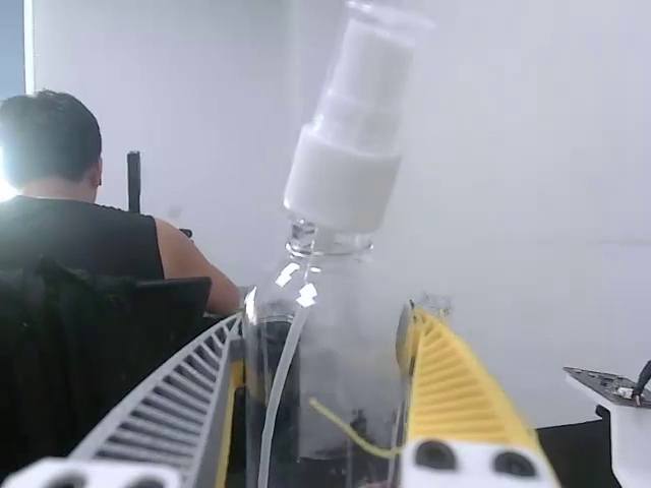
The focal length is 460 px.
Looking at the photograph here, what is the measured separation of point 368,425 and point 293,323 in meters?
0.032

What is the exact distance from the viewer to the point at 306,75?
1740 millimetres

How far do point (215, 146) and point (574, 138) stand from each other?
1.355 meters

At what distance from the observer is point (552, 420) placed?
2.883ft

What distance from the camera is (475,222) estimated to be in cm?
110.1

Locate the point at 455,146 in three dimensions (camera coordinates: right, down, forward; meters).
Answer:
(0.358, -0.231, 1.170)

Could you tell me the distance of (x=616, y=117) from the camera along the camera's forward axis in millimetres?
761

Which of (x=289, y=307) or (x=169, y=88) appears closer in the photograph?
(x=289, y=307)

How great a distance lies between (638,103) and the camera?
725 millimetres

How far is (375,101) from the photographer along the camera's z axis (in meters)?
0.099

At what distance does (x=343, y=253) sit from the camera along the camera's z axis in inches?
4.44

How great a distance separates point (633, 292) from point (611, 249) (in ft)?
0.251

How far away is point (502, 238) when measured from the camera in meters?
1.011

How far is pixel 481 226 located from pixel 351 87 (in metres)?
1.054

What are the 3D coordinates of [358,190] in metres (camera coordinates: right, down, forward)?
(0.010, -0.011, 0.104)

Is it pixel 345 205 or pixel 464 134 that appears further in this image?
pixel 464 134

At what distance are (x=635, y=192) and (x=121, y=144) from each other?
1.788 metres

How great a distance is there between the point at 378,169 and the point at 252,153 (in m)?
1.777

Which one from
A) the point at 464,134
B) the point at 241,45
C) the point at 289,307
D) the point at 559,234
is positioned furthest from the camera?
the point at 241,45

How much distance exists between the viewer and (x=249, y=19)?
1.767 m

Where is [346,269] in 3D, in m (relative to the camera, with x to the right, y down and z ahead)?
(0.008, 0.008, 0.113)

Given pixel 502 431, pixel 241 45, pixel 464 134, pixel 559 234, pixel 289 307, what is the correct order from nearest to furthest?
pixel 502 431 < pixel 289 307 < pixel 559 234 < pixel 464 134 < pixel 241 45
